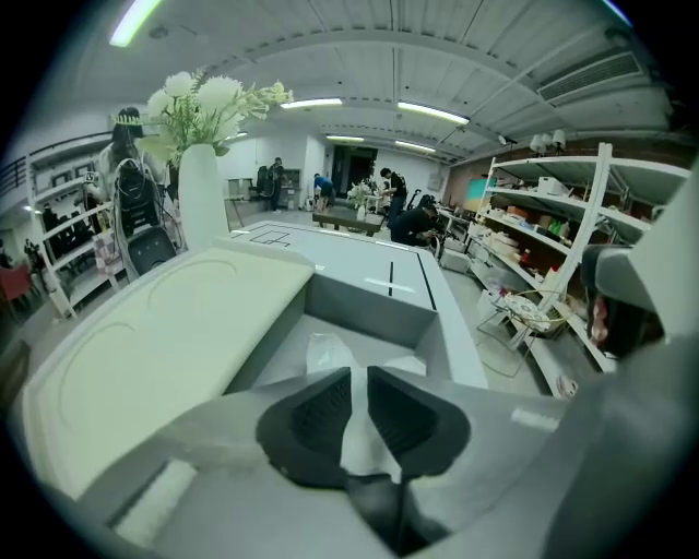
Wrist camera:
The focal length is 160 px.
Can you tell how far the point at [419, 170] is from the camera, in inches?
In this image, the depth of the point at [419, 170] is roughly 149.1in.

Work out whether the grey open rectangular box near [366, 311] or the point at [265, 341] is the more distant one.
Seen from the camera, of the grey open rectangular box near [366, 311] and the point at [265, 341] the further one is the grey open rectangular box near [366, 311].

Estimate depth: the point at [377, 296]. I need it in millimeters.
The estimated depth of the point at [377, 296] from the camera is 148mm.

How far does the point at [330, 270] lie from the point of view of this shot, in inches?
The depth of the point at [330, 270] is 11.7in.

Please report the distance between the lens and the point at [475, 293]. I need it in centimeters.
The camera is separated from the point at [475, 293] by 188.8cm.

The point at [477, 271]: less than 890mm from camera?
no

